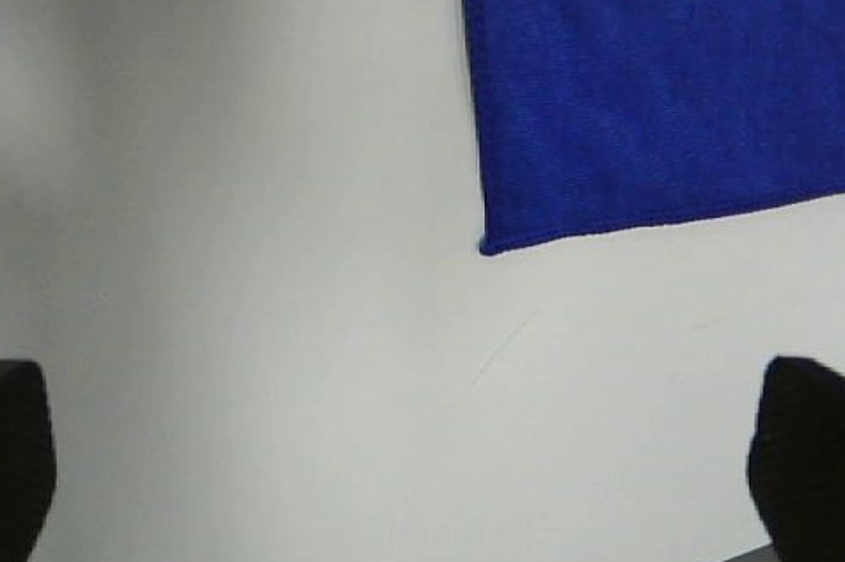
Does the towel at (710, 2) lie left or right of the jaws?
right
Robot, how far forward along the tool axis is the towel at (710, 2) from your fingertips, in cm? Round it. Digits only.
17
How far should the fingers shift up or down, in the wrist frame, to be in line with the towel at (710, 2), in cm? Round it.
up: 3
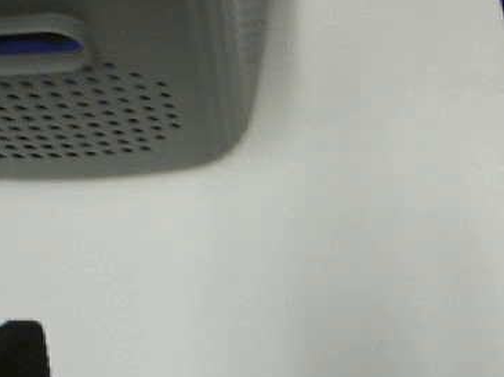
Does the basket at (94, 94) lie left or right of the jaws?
left
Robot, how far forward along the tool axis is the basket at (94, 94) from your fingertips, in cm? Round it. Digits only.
24
